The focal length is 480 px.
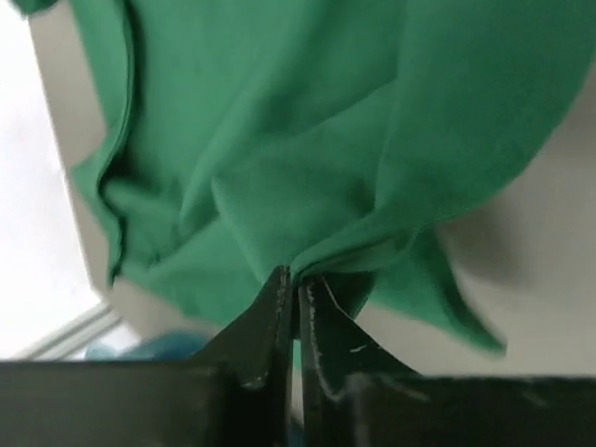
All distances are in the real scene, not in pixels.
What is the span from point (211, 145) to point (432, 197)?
0.139m

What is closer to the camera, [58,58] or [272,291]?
[272,291]

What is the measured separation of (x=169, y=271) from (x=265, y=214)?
184 mm

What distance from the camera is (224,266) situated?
0.309 meters

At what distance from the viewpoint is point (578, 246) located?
0.511 feet

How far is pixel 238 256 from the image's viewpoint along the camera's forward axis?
0.287 metres

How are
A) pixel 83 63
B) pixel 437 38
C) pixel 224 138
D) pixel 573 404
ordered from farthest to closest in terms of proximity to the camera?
pixel 83 63 > pixel 224 138 > pixel 437 38 > pixel 573 404

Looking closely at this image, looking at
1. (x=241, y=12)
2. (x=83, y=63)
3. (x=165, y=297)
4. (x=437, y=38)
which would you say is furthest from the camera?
(x=165, y=297)

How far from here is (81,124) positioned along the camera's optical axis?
1.288 ft

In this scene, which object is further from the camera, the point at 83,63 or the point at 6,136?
the point at 6,136

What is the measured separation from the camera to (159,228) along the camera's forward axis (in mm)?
346

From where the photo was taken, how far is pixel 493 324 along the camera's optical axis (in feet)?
0.638

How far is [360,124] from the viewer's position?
0.184 m

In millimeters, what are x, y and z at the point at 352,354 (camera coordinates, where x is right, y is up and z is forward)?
(9, -22, 81)

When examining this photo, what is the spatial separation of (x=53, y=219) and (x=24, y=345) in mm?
175

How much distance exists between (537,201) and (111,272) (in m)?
0.402

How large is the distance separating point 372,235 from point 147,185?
0.752 feet

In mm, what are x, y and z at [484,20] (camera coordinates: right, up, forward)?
(52, 57, 132)

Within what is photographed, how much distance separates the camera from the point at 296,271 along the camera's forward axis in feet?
0.434

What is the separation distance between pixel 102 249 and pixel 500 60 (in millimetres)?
458

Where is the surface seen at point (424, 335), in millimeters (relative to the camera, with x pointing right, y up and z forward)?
(59, -53, 228)

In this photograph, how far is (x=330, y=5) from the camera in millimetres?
171
